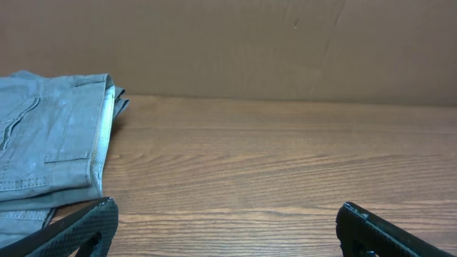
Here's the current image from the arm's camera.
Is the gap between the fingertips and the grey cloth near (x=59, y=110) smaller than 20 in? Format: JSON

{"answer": true}

